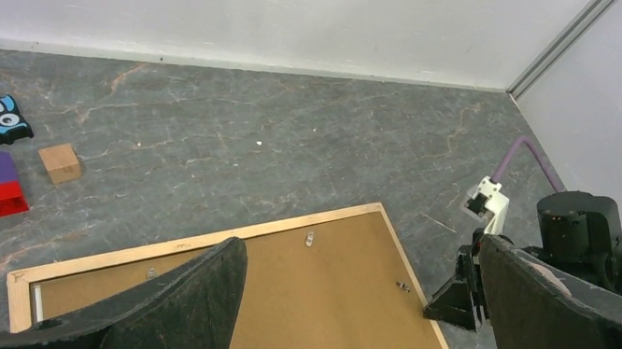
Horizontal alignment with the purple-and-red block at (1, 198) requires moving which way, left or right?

left

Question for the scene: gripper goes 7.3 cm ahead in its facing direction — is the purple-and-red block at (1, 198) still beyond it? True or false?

true

